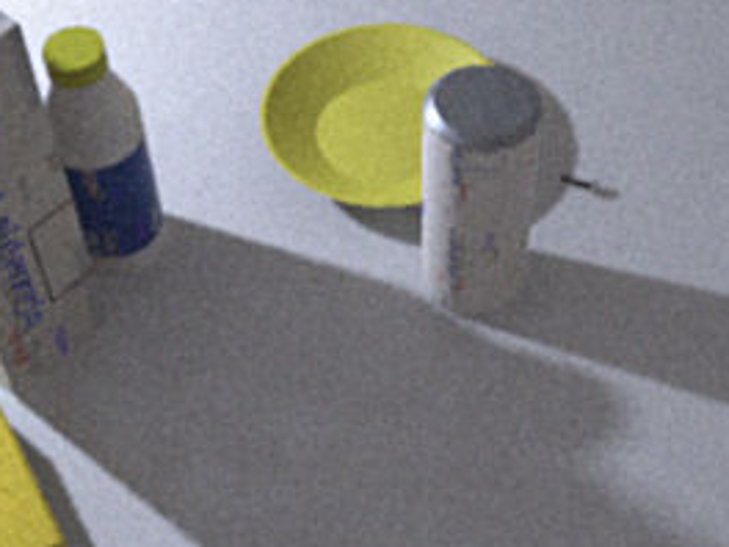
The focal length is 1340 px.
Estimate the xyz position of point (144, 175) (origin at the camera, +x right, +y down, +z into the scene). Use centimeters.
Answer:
(-11.1, -4.9, 67.0)

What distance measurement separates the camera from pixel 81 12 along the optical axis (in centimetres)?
83.7

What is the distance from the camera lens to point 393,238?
722 millimetres

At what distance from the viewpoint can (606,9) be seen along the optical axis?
825 mm

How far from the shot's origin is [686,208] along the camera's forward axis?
0.730m

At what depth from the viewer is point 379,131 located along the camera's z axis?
0.764 meters

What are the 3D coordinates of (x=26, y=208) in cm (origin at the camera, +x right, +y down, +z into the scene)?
(-15.1, -2.9, 59.1)

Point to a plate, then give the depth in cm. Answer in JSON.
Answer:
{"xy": [360, 109], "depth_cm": 77.5}

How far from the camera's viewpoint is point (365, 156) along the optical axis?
2.470ft

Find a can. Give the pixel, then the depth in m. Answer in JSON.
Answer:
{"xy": [479, 186], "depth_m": 0.606}

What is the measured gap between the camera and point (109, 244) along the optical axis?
690mm

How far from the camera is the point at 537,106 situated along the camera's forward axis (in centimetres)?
59.7
